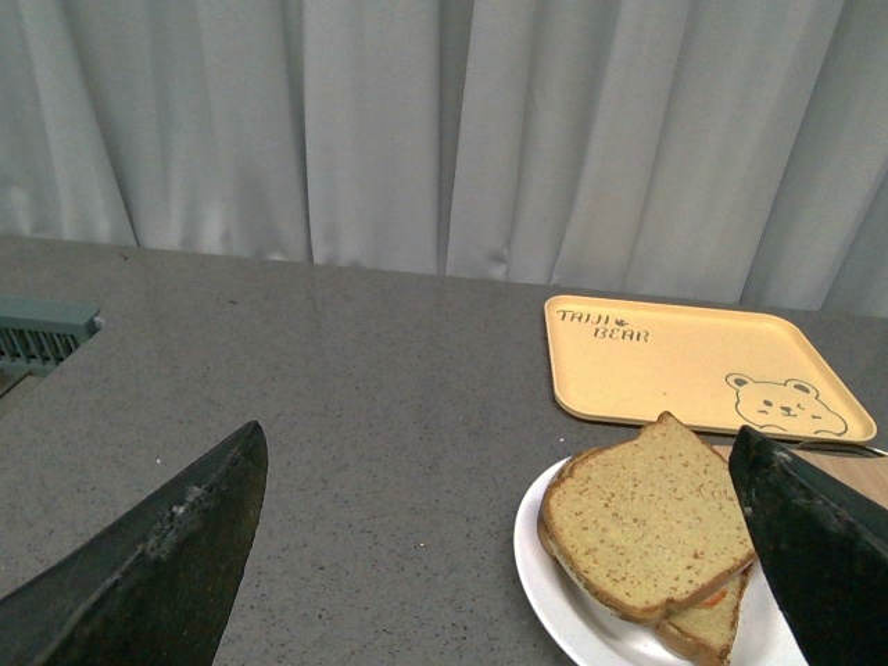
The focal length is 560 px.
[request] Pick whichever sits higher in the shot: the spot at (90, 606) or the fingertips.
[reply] The fingertips.
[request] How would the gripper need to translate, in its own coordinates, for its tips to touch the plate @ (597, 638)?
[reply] 8.1 cm to the right, 24.9 cm down, 11.5 cm forward.
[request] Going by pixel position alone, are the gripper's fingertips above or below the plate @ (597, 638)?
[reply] Above.
